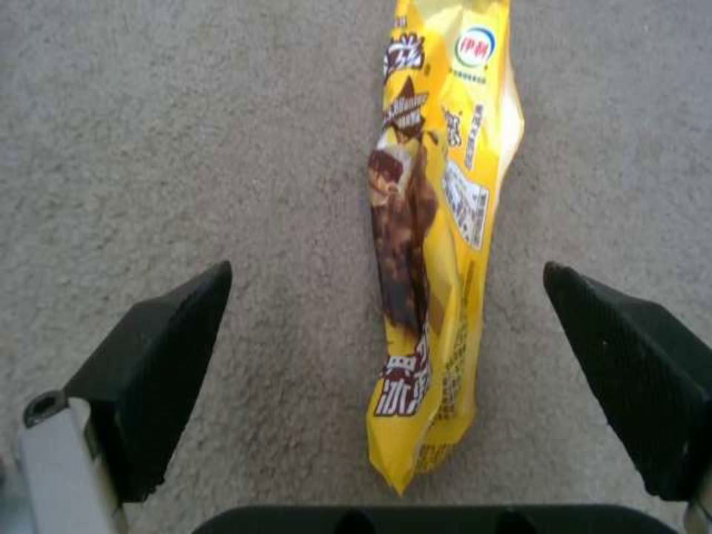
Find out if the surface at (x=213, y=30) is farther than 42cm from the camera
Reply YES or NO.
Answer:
NO.
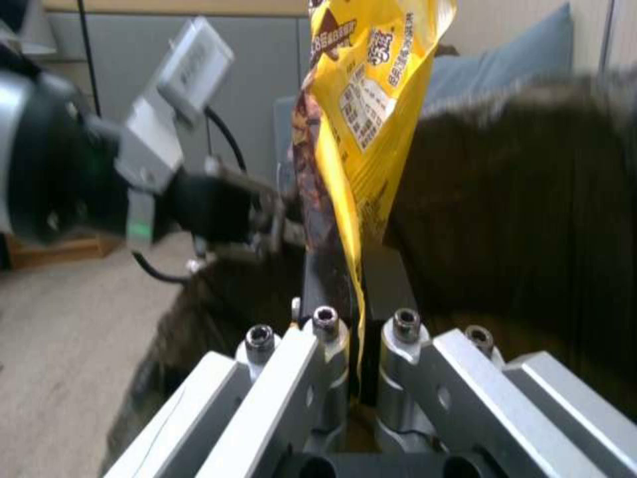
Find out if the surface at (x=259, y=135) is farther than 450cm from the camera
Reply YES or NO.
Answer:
NO.
